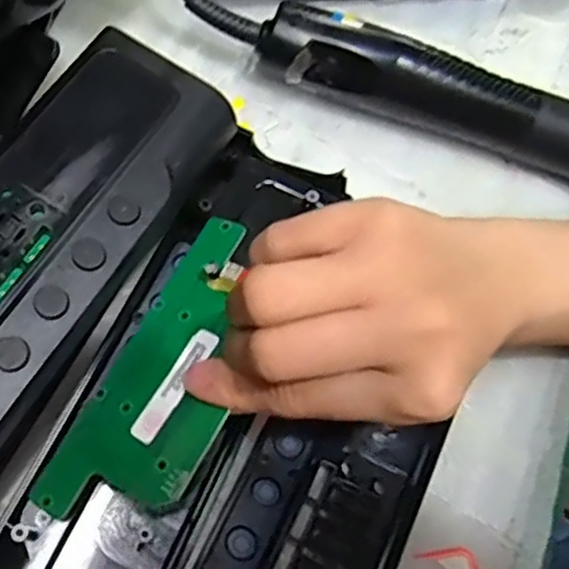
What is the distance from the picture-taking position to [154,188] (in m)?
0.246

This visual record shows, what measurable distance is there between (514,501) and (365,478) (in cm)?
6.8

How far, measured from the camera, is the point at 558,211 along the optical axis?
1.241 feet

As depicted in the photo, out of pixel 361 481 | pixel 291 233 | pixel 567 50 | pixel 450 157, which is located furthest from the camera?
pixel 567 50

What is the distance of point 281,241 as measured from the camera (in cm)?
23.0

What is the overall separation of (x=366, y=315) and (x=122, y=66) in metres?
0.140

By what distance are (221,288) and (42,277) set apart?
0.079m

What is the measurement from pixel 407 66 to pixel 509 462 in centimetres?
18.9

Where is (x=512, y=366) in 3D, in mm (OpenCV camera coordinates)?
(99, 36, 328)

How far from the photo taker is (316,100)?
1.175 ft

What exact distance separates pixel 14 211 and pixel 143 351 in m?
0.077

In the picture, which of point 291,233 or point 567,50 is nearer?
point 291,233

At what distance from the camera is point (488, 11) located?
0.414 meters

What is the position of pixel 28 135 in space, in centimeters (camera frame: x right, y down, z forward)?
(-9.5, -5.6, 23.7)

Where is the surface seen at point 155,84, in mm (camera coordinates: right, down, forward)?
(-52, -80, 264)

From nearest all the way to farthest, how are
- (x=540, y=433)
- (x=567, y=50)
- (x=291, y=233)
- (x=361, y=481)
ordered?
(x=291, y=233)
(x=361, y=481)
(x=540, y=433)
(x=567, y=50)

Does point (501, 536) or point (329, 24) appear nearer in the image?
point (501, 536)

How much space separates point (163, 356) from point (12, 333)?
2.66 inches

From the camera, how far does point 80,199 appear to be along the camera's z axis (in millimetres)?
236

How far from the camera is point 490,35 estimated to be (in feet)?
1.329

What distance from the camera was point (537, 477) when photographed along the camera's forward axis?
315 mm

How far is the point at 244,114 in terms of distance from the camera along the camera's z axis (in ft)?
1.127
